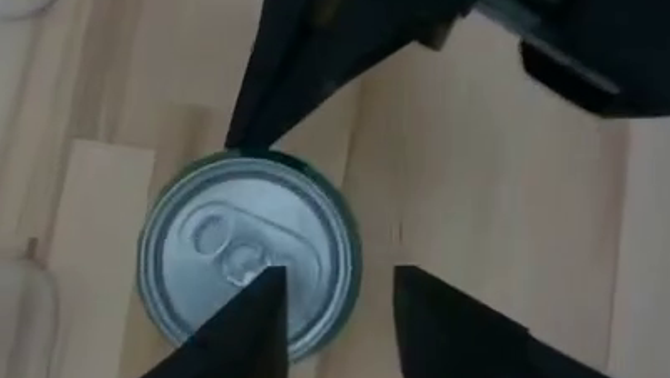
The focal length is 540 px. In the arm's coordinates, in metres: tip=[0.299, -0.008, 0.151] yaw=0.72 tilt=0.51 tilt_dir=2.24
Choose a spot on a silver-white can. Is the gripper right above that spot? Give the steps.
Silver-white can: at (249, 214)
Where the gripper would land: (321, 291)
Gap right in the picture: about -0.018 m
Gap up in the picture: about 0.020 m
Picture right, in the arm's axes = (cos(yaw), sin(yaw)) = (cos(0.72), sin(0.72)) = (0.752, 0.659)
Picture up, in the arm's axes = (-sin(yaw), cos(yaw)) = (-0.659, 0.752)
Move = gap right * picture right + gap up * picture up = -0.018 * (0.752, 0.659) + 0.020 * (-0.659, 0.752) = (-0.027, 0.003) m
Target = tip + move = (0.299, -0.008) + (-0.027, 0.003) = (0.272, -0.005) m
Length of the move = sqrt((-0.027)^2 + 0.003^2) = 0.027 m
Lined up (within 0.02 m)? 0.027 >= 0.02, so no
